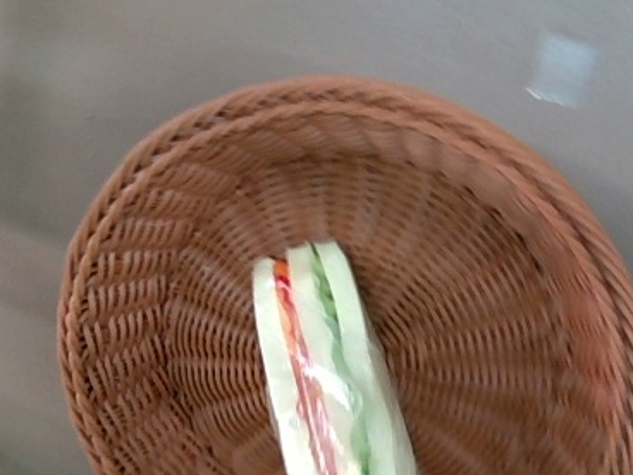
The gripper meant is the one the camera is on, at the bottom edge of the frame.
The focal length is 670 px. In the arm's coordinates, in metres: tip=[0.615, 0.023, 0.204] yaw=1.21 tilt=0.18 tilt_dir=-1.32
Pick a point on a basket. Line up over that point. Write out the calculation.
Basket: pixel (501, 305)
Where the gripper would land: (419, 258)
Offset right in the image ≈ 0.043 m
Offset up in the image ≈ -0.024 m
Image right, in the arm's axes = (cos(yaw), sin(yaw)) = (cos(1.21), sin(1.21)) = (0.353, 0.936)
Image up, in the arm's axes = (-sin(yaw), cos(yaw)) = (-0.936, 0.353)
Move = offset right × image right + offset up × image up = 0.043 × (0.353, 0.936) + (-0.024) × (-0.936, 0.353) = (0.038, 0.032) m
New position = tip + move = (0.615, 0.023) + (0.038, 0.032) = (0.653, 0.055) m
Length of the move = √(0.038² + 0.032²) = 0.050 m
Lined up before moving (within 0.02 m)? 0.050 ≥ 0.02, so no
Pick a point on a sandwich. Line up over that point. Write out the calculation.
Sandwich: pixel (348, 460)
Where the gripper would land: (419, 258)
Offset right in the image ≈ -0.021 m
Offset up in the image ≈ -0.063 m
Image right, in the arm's axes = (cos(yaw), sin(yaw)) = (cos(1.21), sin(1.21)) = (0.353, 0.936)
Image up, in the arm's axes = (-sin(yaw), cos(yaw)) = (-0.936, 0.353)
Move = offset right × image right + offset up × image up = -0.021 × (0.353, 0.936) + (-0.063) × (-0.936, 0.353) = (0.052, -0.042) m
New position = tip + move = (0.615, 0.023) + (0.052, -0.042) = (0.667, -0.019) m
Length of the move = √(0.052² + (-0.042)²) = 0.067 m
Lined up before moving (within 0.02 m)? 0.067 ≥ 0.02, so no
